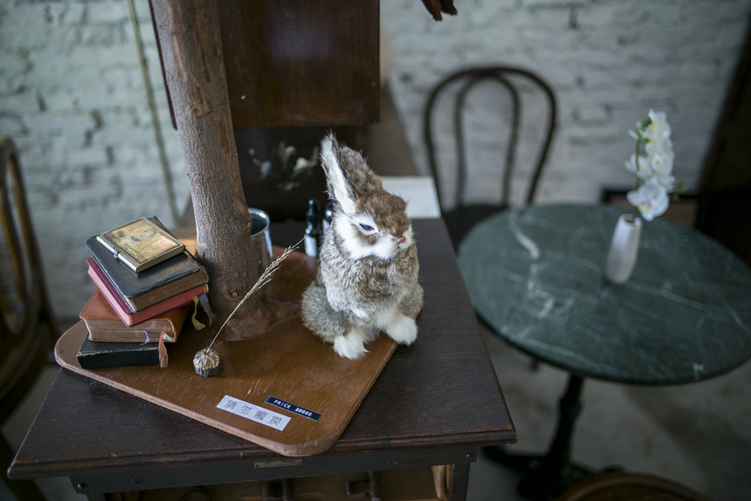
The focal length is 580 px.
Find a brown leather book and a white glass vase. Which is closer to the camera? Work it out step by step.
Brown leather book: at (137, 332), depth ≈ 70.1 cm
White glass vase: at (623, 249), depth ≈ 114.2 cm
Compare the depths: 70.1 < 114.2
Closer to the camera: brown leather book
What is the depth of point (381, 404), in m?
0.690
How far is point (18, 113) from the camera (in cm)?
149.4
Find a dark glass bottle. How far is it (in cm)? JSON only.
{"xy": [313, 229], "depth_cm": 90.5}
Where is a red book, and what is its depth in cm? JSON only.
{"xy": [124, 307], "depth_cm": 67.8}
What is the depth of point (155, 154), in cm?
163.9
